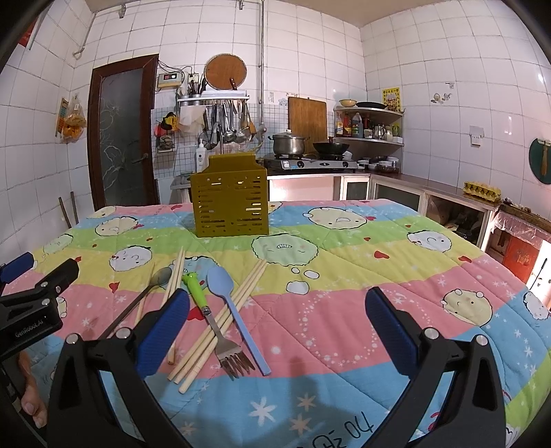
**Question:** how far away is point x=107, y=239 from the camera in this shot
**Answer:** 37.8 cm, roughly.

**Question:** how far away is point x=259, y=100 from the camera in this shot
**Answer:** 162.0 cm, roughly.

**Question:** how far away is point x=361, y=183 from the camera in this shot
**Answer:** 163.1 cm, roughly.

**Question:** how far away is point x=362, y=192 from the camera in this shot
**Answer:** 166.9 cm, roughly.

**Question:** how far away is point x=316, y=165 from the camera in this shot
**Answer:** 148.7 cm, roughly.

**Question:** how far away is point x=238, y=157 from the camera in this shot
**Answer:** 44.7 cm, roughly.

